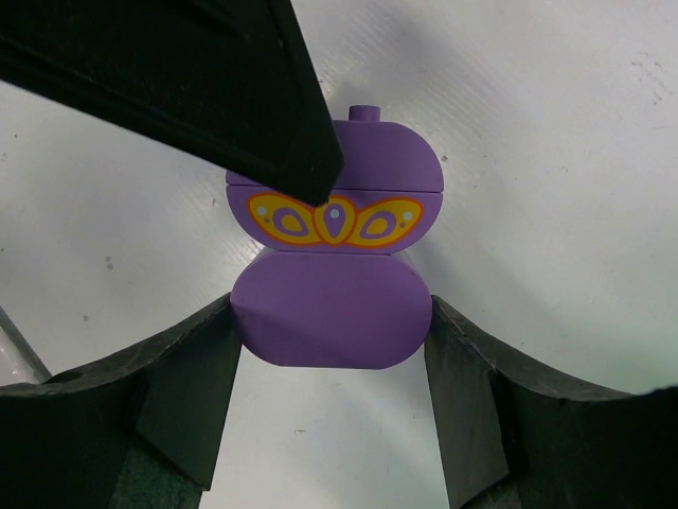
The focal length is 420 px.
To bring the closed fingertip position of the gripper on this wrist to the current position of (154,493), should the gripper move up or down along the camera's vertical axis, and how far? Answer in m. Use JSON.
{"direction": "down", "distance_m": 0.030}

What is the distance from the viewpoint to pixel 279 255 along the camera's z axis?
0.408 feet

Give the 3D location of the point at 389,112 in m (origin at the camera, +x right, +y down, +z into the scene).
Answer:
(0.024, -0.080, 0.239)

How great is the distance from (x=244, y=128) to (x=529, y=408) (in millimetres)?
66

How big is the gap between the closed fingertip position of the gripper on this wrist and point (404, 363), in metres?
0.101

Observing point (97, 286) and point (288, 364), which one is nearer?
point (288, 364)

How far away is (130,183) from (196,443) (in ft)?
0.710

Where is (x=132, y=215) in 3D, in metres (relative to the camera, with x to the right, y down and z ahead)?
(-0.139, -0.024, 0.268)

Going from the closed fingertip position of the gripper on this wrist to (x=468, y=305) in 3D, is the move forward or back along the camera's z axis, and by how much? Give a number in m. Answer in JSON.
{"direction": "forward", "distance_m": 0.078}

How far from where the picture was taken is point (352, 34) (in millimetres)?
245

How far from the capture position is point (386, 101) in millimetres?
240

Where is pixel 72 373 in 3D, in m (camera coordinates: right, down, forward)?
(-0.053, 0.023, 0.080)

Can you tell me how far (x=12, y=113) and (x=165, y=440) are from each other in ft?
1.029

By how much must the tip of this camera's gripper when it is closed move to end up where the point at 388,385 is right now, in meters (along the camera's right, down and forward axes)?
(0.028, 0.056, 0.084)

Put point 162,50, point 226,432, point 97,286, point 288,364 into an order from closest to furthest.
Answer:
point 162,50 → point 288,364 → point 226,432 → point 97,286

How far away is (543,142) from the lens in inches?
8.77

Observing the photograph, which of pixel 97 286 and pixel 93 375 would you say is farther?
pixel 97 286

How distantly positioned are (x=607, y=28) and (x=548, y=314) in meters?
0.156

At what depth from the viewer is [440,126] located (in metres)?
0.234

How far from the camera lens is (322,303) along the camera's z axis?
12.6 cm

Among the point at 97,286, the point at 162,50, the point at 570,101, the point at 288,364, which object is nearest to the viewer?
the point at 162,50

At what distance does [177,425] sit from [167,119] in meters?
0.065

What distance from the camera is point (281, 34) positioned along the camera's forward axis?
0.072 meters

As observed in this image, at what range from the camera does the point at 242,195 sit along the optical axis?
0.118 metres

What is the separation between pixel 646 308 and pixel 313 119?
0.213m

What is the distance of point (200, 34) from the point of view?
70 mm
